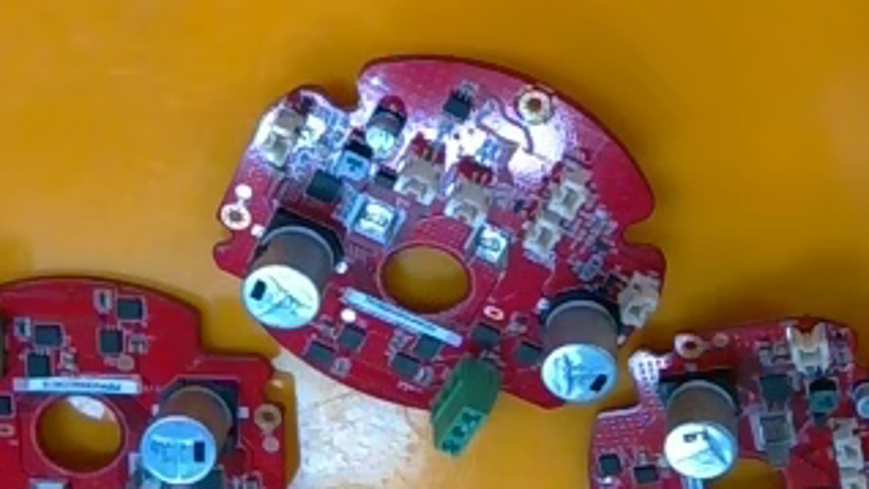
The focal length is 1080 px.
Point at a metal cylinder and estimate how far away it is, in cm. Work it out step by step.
Position in the image: (291, 277)
Edges: (268, 322), (313, 232)
Size in pixels = sqrt((313 - 268)**2 + (322 - 232)**2) = 101 px
True size ~ 2.0 cm
Depth = focal length * true size / size in pixels = 1080 * 2.0 / 101 = 21.4 cm
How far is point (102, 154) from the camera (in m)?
0.228
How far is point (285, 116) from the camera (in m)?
0.214
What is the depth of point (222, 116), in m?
0.226
